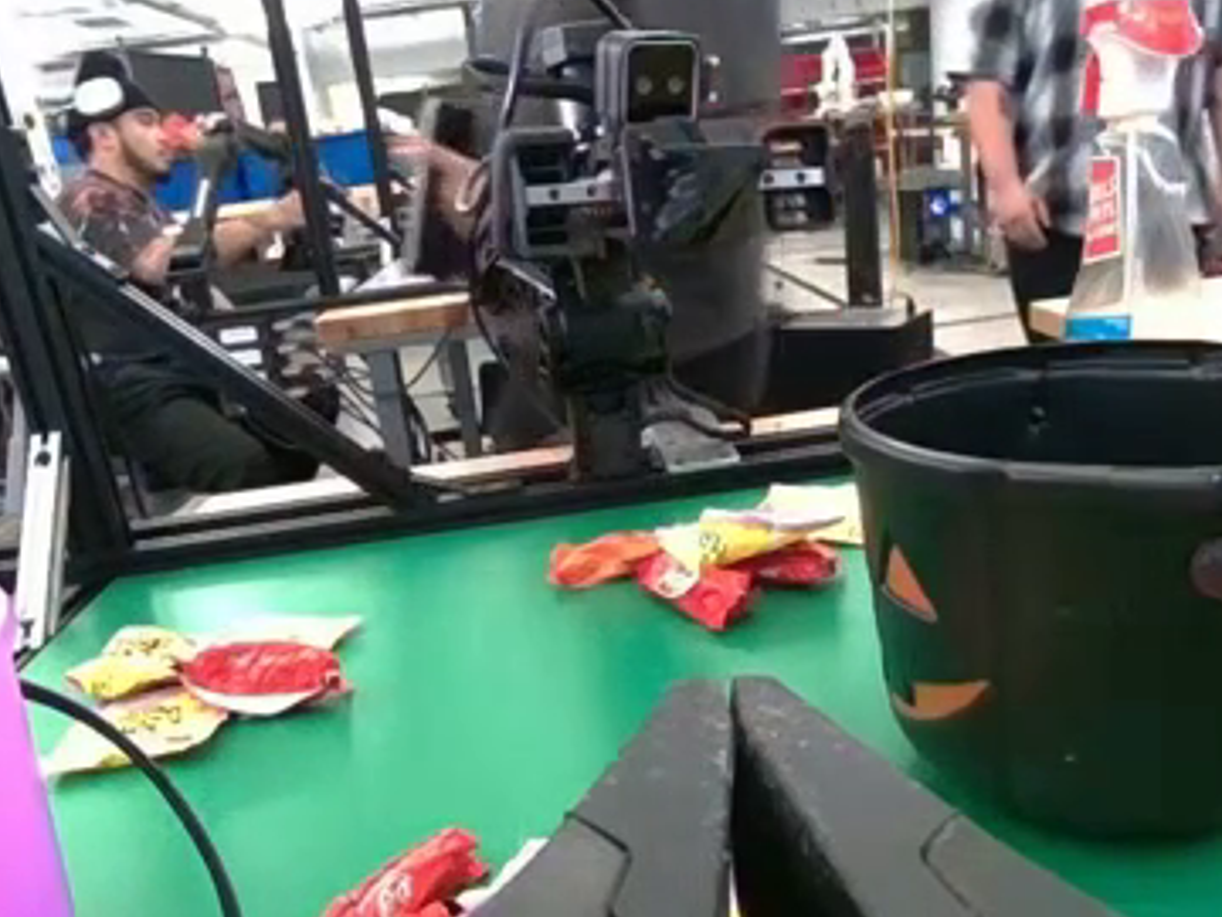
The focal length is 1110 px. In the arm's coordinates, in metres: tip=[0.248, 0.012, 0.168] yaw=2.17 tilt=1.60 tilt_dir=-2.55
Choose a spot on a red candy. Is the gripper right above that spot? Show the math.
Red candy: at (711, 592)
Going straight down, the gripper lands: below the picture
Error right in the picture: about 0.019 m
Error up in the picture: about 0.423 m
Picture right, in the arm's axes = (cos(yaw), sin(yaw)) = (cos(2.17), sin(2.17)) = (-0.564, 0.826)
Picture up, in the arm's axes = (-sin(yaw), cos(yaw)) = (-0.826, -0.564)
Move = error right * picture right + error up * picture up = 0.019 * (-0.564, 0.826) + 0.423 * (-0.826, -0.564) = (-0.360, -0.223) m
Target = tip + move = (0.248, 0.012) + (-0.360, -0.223) = (-0.112, -0.211) m
Length of the move = sqrt((-0.360)^2 + (-0.223)^2) = 0.423 m
Lined up (within 0.02 m)? 0.423 >= 0.02, so no
